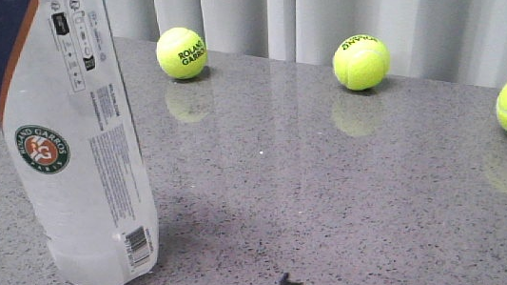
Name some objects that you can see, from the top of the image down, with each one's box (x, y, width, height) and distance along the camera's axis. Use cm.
yellow tennis ball: [156, 28, 51, 51]; 62.4 cm
yellow tennis ball: [333, 34, 57, 57]; 56.4 cm

